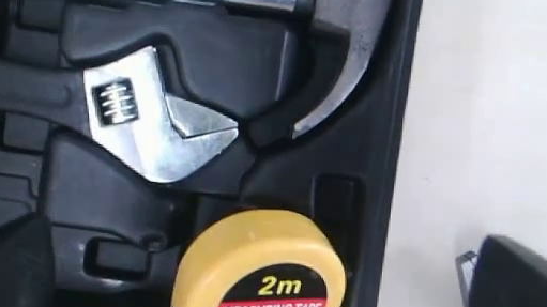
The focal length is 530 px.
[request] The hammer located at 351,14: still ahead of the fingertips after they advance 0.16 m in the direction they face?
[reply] no
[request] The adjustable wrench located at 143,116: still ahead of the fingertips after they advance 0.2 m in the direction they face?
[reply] no
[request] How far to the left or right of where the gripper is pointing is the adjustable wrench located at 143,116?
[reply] left: 1.6 in
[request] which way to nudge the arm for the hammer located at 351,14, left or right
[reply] right
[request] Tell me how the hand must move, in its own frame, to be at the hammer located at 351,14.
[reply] right: 1.4 in / up: 1.8 in / forward: 3.8 in
